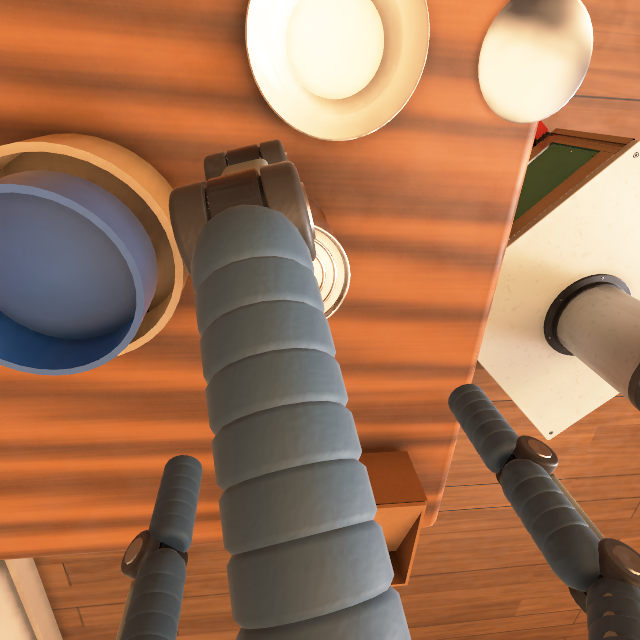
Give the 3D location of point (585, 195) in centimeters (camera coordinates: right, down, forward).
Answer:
(50.4, -23.6, 84.5)

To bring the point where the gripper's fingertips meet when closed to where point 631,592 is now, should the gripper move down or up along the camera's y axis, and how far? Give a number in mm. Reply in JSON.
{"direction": "down", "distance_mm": 51}

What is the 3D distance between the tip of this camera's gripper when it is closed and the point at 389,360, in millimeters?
234

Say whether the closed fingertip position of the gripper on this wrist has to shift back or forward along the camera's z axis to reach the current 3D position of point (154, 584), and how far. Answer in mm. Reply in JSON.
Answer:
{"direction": "back", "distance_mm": 37}

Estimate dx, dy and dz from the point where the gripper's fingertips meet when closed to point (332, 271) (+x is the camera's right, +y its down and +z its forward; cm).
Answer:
(1.2, -4.5, 8.4)

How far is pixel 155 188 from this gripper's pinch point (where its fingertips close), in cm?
17.0

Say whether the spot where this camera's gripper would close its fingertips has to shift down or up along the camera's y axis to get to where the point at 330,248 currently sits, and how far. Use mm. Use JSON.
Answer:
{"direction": "up", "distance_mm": 58}

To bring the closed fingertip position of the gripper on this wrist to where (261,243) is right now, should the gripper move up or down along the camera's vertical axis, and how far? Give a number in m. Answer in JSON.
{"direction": "up", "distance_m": 0.026}

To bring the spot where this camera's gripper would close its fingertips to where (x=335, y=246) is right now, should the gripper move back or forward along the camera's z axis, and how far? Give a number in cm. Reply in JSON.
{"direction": "forward", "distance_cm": 7.7}

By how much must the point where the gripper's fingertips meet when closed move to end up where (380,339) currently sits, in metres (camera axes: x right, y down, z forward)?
(0.058, 0.000, 0.212)

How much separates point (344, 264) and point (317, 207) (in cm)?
7.3

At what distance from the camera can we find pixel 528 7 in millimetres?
284

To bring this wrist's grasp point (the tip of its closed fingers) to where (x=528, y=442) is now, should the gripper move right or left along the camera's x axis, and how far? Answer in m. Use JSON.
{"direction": "right", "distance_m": 0.079}

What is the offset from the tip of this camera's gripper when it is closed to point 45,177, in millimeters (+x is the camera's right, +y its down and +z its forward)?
(-139, -92, 58)

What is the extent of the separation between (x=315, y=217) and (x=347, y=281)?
1.70 inches

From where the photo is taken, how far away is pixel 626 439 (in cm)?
165.7

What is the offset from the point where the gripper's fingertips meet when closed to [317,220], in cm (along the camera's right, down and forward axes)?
(0.4, -7.5, 8.5)

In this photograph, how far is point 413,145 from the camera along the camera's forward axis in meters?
0.315

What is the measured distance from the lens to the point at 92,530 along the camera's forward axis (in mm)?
447
